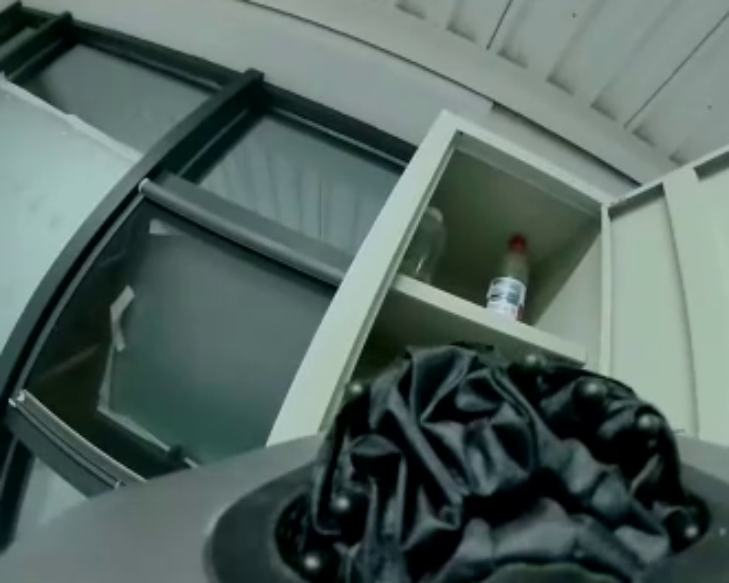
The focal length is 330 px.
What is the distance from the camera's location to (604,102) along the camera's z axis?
3.255 ft

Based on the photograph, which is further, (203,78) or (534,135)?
(203,78)

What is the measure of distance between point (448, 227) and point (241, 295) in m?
0.717

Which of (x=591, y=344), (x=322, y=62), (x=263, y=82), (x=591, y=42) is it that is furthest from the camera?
(x=263, y=82)

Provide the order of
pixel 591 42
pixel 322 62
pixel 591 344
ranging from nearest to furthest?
pixel 591 344, pixel 591 42, pixel 322 62

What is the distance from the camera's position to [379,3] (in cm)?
111.9

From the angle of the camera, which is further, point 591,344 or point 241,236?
point 241,236

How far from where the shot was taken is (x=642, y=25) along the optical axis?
68.0cm

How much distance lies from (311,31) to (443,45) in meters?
0.515

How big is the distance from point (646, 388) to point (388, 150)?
1349mm

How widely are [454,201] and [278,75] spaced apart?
1256mm

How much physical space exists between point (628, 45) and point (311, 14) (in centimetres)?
122.6

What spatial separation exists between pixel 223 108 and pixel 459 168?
1.208m

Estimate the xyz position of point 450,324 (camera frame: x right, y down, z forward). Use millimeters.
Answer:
(96, 39, 373)

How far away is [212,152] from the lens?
1328mm

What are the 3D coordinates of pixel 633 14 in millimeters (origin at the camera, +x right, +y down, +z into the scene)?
(850, -1002, 671)

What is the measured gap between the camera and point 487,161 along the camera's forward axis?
40.2 cm

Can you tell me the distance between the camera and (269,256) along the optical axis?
3.438ft

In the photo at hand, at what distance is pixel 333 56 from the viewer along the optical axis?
3.848 ft

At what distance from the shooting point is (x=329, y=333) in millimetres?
268

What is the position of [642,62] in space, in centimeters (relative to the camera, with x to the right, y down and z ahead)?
(97.2, -89.0, 78.1)

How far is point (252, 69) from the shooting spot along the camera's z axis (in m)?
1.342

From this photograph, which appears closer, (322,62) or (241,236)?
(241,236)
